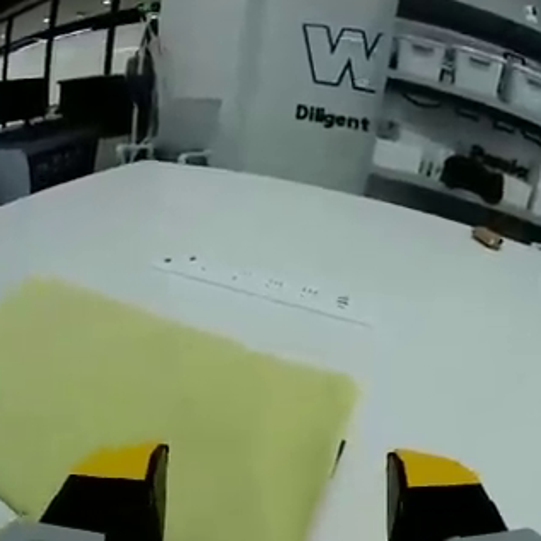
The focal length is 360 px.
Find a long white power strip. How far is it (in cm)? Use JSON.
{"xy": [340, 304], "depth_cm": 41.0}
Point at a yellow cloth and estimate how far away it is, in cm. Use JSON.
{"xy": [57, 372], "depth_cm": 25.2}
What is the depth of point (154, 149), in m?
2.267
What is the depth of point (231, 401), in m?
0.257
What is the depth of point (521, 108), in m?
1.352
